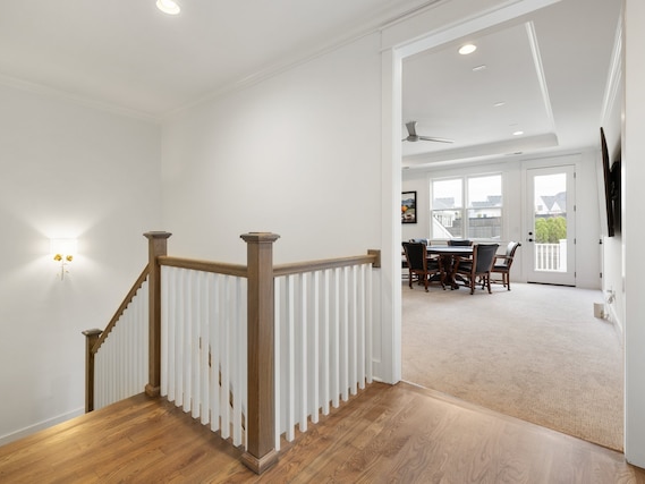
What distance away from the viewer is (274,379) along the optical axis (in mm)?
1584

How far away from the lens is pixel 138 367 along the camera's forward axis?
7.95ft

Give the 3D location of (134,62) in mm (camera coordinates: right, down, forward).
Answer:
(-1794, -1706, 3083)

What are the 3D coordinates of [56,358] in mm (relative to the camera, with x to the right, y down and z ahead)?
(-3013, 1321, 3648)

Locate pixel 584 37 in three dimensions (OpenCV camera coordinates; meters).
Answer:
(2.22, -1.73, 2.80)

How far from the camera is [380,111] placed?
7.80 feet

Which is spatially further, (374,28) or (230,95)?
(230,95)

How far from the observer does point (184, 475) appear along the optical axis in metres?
1.44

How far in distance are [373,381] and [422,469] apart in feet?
2.88

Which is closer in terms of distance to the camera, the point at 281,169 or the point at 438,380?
the point at 438,380

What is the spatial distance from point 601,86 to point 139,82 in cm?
507

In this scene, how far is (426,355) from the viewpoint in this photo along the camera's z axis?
3.01m

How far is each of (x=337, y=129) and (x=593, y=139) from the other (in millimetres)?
5554

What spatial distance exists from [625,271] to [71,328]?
4.99 metres

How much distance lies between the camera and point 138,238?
4399mm

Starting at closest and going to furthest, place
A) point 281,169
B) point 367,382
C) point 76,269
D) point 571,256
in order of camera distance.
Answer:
1. point 367,382
2. point 281,169
3. point 76,269
4. point 571,256

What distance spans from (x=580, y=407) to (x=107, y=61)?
471 cm

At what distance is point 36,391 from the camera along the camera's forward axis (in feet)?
11.5

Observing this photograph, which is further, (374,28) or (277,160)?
(277,160)

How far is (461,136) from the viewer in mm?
6009

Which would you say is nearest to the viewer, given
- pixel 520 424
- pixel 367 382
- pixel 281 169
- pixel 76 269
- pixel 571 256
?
pixel 520 424

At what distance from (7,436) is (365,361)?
384 centimetres

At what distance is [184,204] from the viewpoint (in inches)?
166
